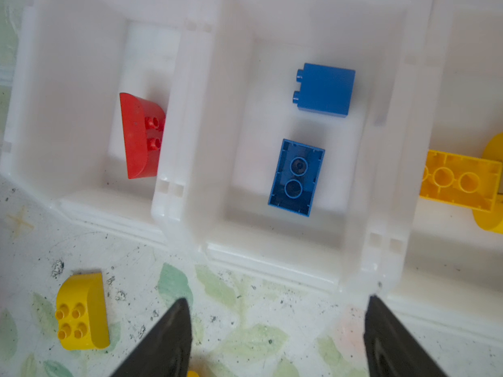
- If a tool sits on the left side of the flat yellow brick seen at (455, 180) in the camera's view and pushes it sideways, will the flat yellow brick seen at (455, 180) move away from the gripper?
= yes
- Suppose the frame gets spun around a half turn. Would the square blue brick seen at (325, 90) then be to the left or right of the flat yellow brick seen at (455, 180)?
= right
